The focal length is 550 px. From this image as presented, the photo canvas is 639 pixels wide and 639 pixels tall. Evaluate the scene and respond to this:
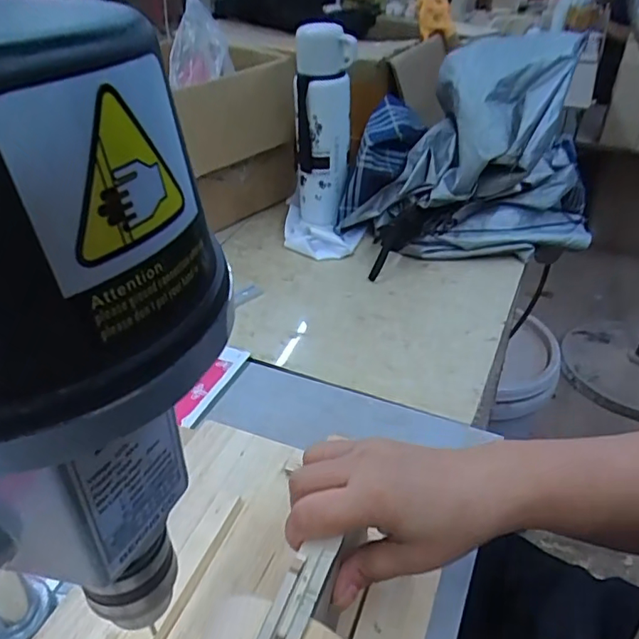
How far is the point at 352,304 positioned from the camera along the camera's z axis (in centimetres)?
63.4

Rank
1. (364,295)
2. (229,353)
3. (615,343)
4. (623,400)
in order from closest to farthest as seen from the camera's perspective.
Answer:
(229,353), (364,295), (623,400), (615,343)

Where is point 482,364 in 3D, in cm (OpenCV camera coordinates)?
(16.8, 4.7, 56.4)

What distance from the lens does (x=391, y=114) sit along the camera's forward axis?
0.730 meters

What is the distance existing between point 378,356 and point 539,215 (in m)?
0.343

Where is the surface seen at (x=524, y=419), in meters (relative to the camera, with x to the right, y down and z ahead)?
(0.382, 0.187, 1.017)

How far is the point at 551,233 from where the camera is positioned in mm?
731

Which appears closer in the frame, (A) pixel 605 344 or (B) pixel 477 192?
(B) pixel 477 192

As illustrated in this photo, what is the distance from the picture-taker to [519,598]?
428 millimetres

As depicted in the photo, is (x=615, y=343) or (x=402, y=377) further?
(x=615, y=343)

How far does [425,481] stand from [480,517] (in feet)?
0.106

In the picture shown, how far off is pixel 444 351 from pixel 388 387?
0.295 ft

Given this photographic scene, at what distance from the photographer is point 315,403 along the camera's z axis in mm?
515

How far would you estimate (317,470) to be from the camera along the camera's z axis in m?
0.298

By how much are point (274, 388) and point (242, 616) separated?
11.67 inches

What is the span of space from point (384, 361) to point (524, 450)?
0.263 m

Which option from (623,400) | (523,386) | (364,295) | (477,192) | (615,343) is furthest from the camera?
(615,343)

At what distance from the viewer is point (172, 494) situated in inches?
7.09

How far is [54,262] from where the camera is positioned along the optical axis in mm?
90

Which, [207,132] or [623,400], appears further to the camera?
[623,400]

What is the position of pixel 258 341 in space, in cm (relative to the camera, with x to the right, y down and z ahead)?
(-6.6, 2.3, 58.8)

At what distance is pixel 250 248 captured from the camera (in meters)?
0.749

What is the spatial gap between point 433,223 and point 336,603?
52.8cm
